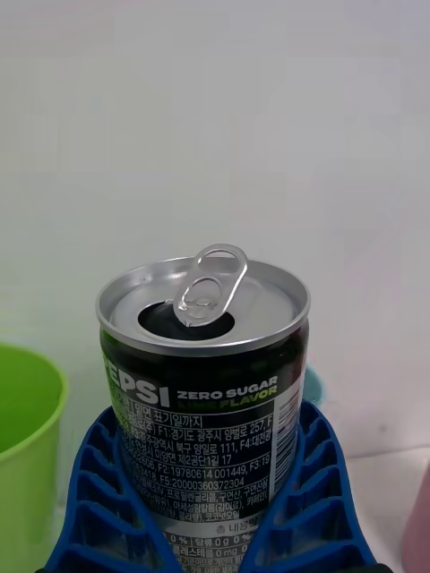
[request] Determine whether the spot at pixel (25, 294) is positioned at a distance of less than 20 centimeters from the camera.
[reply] No
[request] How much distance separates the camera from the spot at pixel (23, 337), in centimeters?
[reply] 34.6 centimeters
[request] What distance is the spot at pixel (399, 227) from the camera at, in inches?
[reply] 17.6 inches
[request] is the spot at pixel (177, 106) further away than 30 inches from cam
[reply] No
